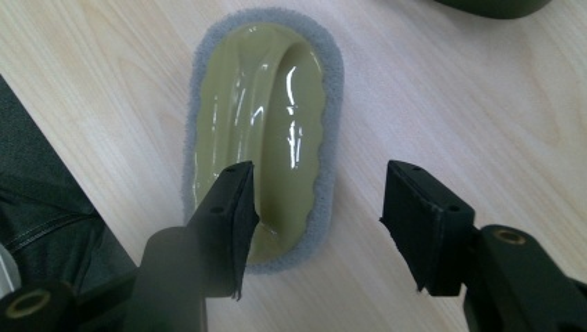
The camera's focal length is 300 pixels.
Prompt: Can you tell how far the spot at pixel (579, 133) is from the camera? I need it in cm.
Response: It's about 15.9 cm away.

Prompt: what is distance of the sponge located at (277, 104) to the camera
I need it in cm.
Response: Estimated at 11.7 cm.

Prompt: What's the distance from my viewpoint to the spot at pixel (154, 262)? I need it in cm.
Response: Depth: 6.3 cm.

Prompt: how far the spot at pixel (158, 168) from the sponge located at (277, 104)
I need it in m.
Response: 0.104 m

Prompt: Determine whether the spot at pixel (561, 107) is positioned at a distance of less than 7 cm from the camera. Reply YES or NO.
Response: NO

